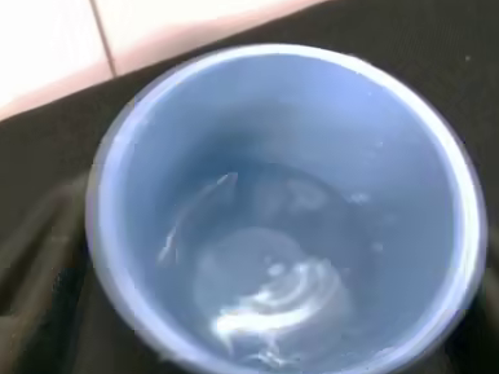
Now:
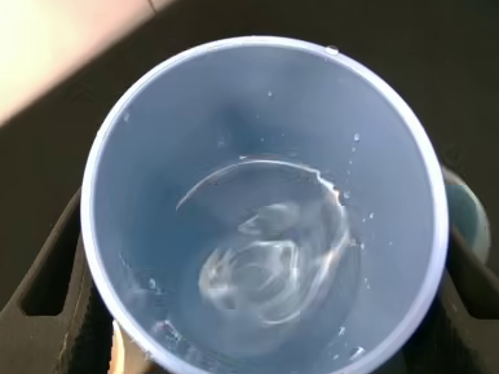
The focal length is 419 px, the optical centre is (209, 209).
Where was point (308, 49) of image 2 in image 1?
moved
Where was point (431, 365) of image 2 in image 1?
on the gripper
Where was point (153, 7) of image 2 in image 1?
[121, 71]
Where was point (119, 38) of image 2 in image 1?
[42, 112]
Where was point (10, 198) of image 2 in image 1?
out of view
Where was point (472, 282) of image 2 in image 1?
on the gripper
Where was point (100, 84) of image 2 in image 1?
out of view
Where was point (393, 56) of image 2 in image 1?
out of view
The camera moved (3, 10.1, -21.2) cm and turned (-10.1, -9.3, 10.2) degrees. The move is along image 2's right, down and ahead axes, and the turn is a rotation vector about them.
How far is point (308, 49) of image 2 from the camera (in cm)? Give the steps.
In image 1: it moved, so can't triangulate
Depth: about 9.0 cm
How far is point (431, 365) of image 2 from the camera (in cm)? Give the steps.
In image 1: it moves with the camera, so can't triangulate
Depth: about 8.3 cm
